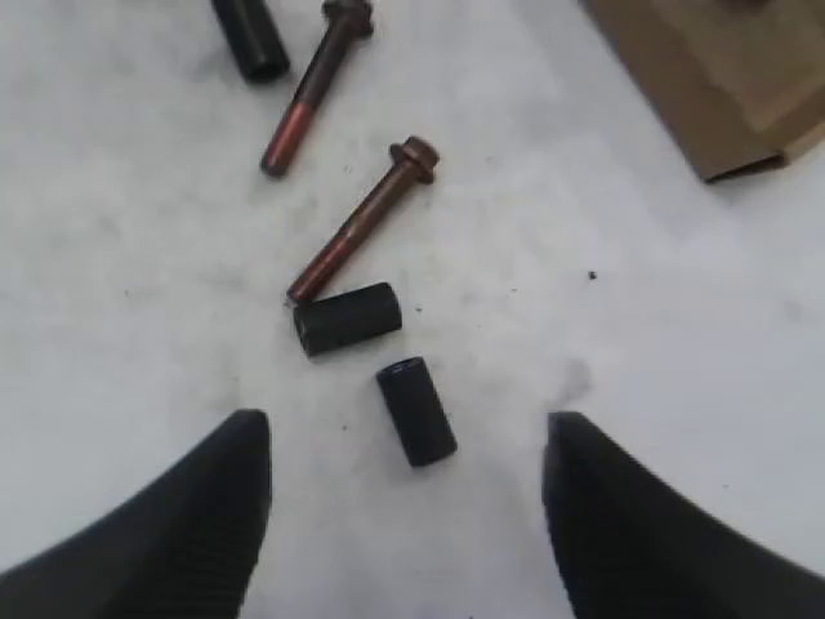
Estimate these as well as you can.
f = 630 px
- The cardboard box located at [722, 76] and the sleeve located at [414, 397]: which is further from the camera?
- The cardboard box.
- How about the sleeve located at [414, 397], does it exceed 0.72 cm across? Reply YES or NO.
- YES.
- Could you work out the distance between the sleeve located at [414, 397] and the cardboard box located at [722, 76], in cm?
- 20.0 cm.
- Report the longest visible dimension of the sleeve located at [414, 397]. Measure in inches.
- 1.4 in.
